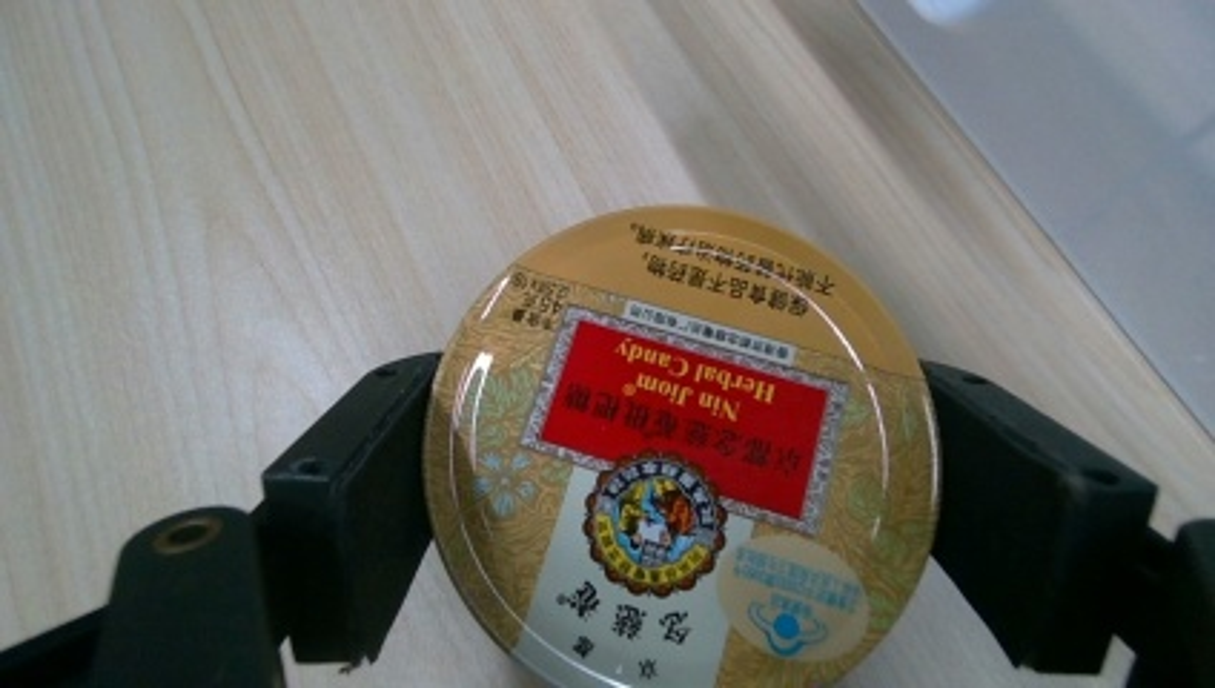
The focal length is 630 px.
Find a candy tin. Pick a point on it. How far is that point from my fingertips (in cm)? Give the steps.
Where the fingertips would meet: pixel (655, 380), depth ≈ 11.2 cm
Candy tin: pixel (680, 434), depth ≈ 7.8 cm
Forward = object depth - fingertip depth = 7.8 - 11.2 = -3.4 cm
Right of the fingertips ≈ 0.0 cm
Down from the fingertips ≈ 0.5 cm
Total distance = √(forward² + right² + down²) = √((-3.4)² + 0.0² + 0.5²) = 3.4 cm
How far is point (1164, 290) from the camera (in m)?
0.134
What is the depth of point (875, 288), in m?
0.135
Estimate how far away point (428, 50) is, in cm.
15.6
